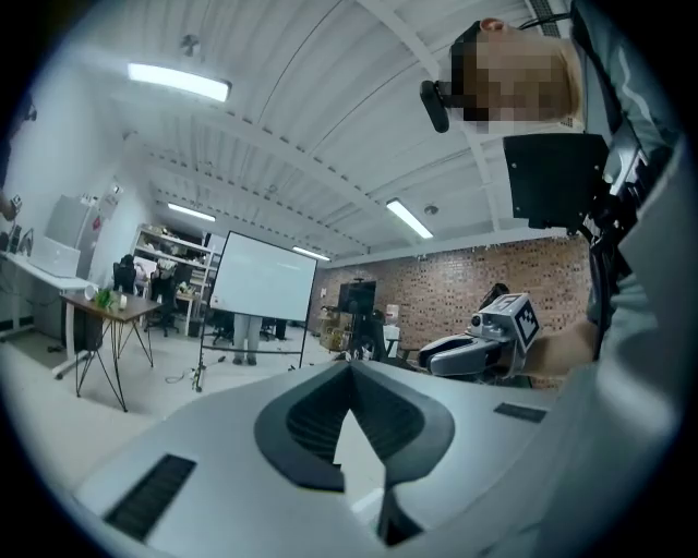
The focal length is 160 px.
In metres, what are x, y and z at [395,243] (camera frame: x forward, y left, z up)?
(5.617, -1.501, 0.968)

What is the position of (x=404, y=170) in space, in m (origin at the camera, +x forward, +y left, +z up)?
(2.685, -0.949, 1.861)

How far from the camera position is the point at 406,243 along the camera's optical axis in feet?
17.382

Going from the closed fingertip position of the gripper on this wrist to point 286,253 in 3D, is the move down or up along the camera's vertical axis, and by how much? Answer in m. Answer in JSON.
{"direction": "up", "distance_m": 0.363}

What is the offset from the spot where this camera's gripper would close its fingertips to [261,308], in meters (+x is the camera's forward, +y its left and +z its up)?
(2.260, 1.457, -0.551)

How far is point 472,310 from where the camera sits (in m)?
3.348

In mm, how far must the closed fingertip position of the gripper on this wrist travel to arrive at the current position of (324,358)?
4810

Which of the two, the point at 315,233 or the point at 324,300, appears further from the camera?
the point at 324,300

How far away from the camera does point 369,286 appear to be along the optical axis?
458.7 cm

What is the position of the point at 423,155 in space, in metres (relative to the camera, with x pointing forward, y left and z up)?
(2.273, -1.181, 1.929)

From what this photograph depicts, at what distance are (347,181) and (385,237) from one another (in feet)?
9.118

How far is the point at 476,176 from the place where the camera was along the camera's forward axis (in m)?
2.373

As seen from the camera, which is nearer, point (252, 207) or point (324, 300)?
point (252, 207)

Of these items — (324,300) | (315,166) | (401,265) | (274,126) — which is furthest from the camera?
(324,300)

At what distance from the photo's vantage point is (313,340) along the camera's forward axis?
603.9 centimetres

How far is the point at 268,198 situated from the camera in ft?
13.064

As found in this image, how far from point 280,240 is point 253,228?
1206mm

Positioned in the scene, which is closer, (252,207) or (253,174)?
(253,174)

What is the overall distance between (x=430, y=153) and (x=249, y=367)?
16.411 feet

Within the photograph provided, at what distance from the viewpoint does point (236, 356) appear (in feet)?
8.647

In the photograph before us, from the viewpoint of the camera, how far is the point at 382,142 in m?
2.179

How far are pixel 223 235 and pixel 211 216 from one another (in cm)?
149.2

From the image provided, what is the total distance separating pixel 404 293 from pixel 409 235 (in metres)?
1.747

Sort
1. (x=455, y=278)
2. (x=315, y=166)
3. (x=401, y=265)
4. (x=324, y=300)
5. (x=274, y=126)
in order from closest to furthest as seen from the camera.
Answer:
(x=274, y=126), (x=315, y=166), (x=455, y=278), (x=401, y=265), (x=324, y=300)

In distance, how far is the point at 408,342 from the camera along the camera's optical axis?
4.265 metres

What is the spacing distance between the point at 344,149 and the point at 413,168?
1.278m

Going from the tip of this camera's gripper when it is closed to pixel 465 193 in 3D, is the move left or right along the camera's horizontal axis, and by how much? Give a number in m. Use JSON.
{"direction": "right", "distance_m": 2.331}
